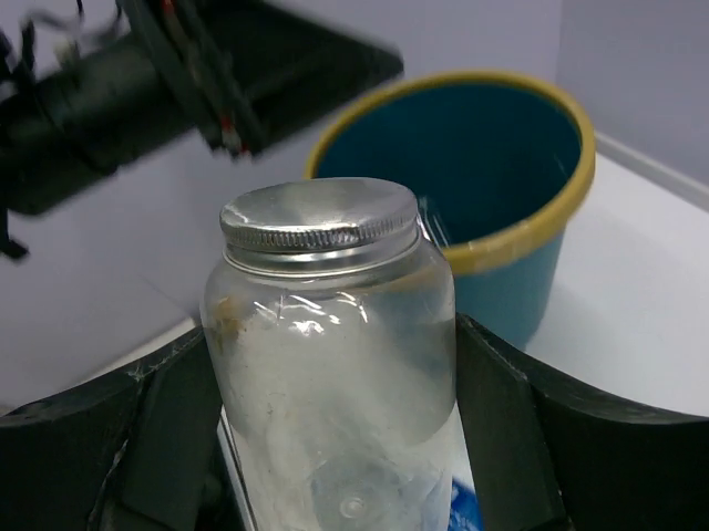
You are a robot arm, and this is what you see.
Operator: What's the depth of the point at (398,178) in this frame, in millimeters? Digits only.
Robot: 521
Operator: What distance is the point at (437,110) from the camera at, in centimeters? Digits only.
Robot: 47.1
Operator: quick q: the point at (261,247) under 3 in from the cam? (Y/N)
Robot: N
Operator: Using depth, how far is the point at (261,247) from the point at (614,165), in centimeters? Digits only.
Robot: 73.3
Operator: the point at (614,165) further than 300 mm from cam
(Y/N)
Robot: Y
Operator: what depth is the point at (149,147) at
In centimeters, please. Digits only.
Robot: 22.2
